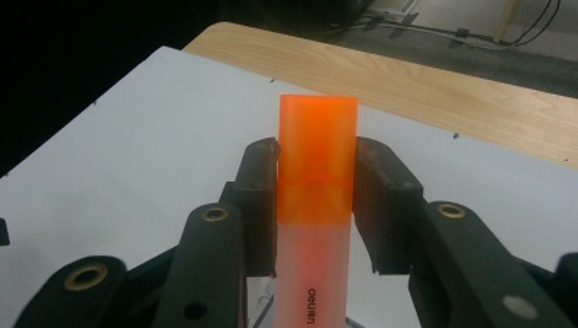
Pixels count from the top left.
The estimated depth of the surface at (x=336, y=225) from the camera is 97 mm.
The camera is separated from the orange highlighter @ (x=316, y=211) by 98 mm.
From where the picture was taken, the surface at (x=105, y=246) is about 275 mm away.
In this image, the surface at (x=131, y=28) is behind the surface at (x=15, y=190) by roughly 551 mm.
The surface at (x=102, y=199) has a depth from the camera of 307 mm.
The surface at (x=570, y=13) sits 1353 mm from the camera.
